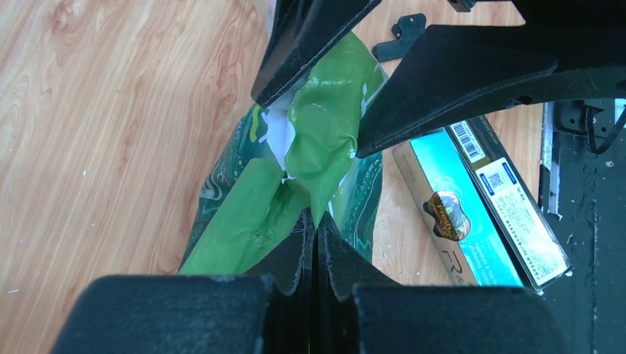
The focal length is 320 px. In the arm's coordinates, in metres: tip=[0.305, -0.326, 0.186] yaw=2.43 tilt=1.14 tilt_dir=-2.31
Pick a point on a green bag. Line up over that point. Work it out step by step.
Green bag: pixel (288, 169)
Where the gripper would land: (315, 217)
Error right in the image ≈ -0.014 m
Error up in the image ≈ 0.019 m
Image right, in the arm's axes = (cos(yaw), sin(yaw)) = (cos(2.43), sin(2.43)) = (-0.757, 0.653)
Image up, in the arm's axes = (-sin(yaw), cos(yaw)) = (-0.653, -0.757)
Move = error right * image right + error up * image up = -0.014 * (-0.757, 0.653) + 0.019 * (-0.653, -0.757) = (-0.002, -0.024) m
Target = tip + move = (0.305, -0.326) + (-0.002, -0.024) = (0.303, -0.350) m
Length of the move = sqrt((-0.002)^2 + (-0.024)^2) = 0.024 m
Lined up already (within 0.02 m)? 0.024 >= 0.02, so no
